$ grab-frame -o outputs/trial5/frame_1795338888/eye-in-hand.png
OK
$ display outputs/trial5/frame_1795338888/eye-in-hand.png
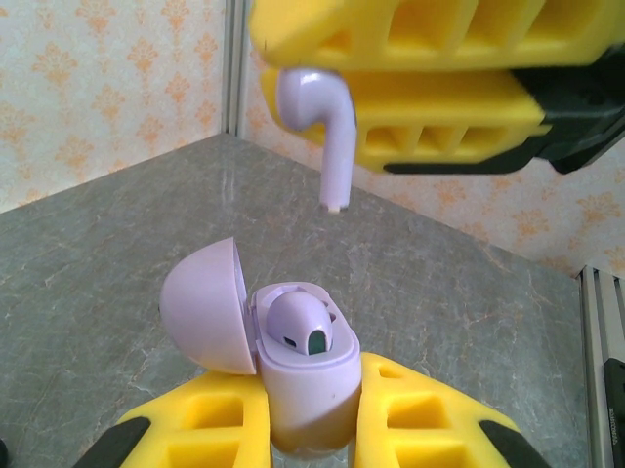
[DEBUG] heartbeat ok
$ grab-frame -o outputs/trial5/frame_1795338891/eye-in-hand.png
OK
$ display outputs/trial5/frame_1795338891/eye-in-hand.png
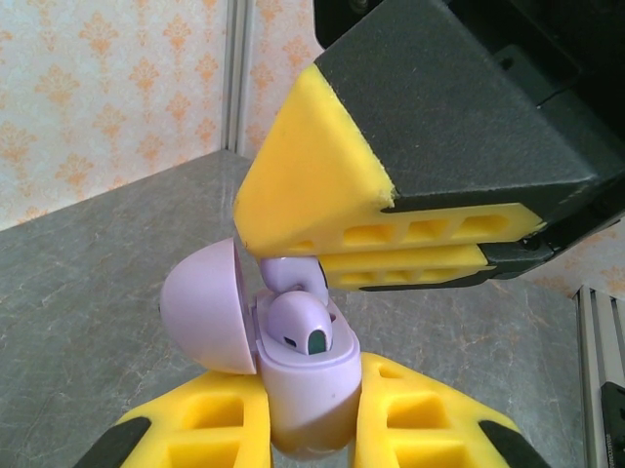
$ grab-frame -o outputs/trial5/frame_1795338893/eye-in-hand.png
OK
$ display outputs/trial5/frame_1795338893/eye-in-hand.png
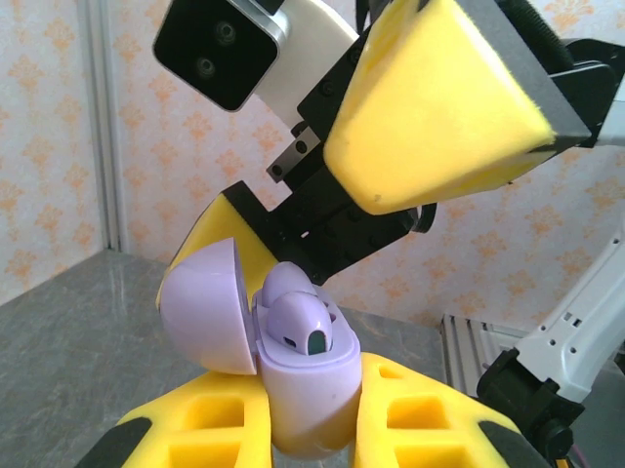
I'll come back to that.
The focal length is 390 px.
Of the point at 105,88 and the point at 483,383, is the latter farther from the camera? no
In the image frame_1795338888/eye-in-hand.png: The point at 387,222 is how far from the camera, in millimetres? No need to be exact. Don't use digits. six hundred twenty-seven millimetres
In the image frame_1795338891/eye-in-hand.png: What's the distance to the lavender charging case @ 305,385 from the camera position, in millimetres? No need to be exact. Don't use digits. sixty-seven millimetres
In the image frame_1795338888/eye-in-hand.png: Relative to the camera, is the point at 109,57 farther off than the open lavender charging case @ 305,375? yes
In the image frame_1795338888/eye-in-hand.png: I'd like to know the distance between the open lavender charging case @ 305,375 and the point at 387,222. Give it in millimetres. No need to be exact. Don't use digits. five hundred seventy-seven millimetres
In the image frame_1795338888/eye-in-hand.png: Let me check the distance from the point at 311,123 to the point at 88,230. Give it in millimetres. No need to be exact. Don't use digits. five hundred three millimetres
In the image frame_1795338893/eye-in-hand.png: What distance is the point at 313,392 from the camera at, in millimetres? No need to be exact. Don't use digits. sixty-seven millimetres
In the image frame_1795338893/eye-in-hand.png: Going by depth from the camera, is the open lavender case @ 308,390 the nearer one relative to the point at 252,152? yes
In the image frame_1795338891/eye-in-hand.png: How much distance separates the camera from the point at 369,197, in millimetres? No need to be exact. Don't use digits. sixty-six millimetres
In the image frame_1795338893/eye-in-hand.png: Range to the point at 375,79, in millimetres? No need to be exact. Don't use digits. sixty-eight millimetres
